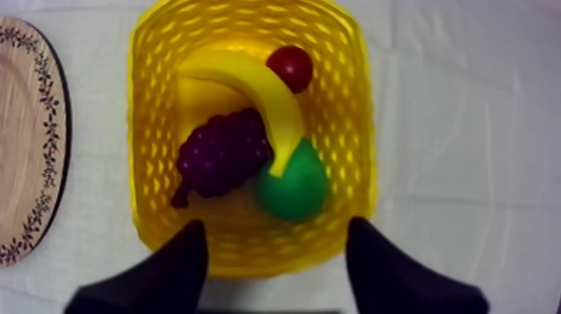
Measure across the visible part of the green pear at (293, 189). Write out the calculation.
Real span: about 6.4 cm
Endpoints: (266, 211), (323, 166)
Span in pixels = sqrt((323 - 266)^2 + (211 - 166)^2) = 73 px
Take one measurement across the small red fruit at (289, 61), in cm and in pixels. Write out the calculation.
Real span: about 4.5 cm
Endpoints: (277, 49), (309, 82)
Span in pixels = sqrt((309 - 277)^2 + (82 - 49)^2) = 46 px
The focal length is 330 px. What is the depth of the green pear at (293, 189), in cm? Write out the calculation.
Distance from the camera = focal length * real span / span in pixels = 330 * 6.4 / 73 = 28.9 cm
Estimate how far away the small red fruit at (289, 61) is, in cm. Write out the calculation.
Distance from the camera = focal length * real span / span in pixels = 330 * 4.5 / 46 = 32.3 cm
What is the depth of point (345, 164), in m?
0.277
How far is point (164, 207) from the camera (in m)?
0.248
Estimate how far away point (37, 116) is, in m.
0.265
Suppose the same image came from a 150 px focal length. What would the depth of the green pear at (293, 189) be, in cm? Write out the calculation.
Distance from the camera = focal length * real span / span in pixels = 150 * 6.4 / 73 = 13.2 cm
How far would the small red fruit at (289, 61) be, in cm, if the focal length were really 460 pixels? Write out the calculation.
Distance from the camera = focal length * real span / span in pixels = 460 * 4.5 / 46 = 45.0 cm
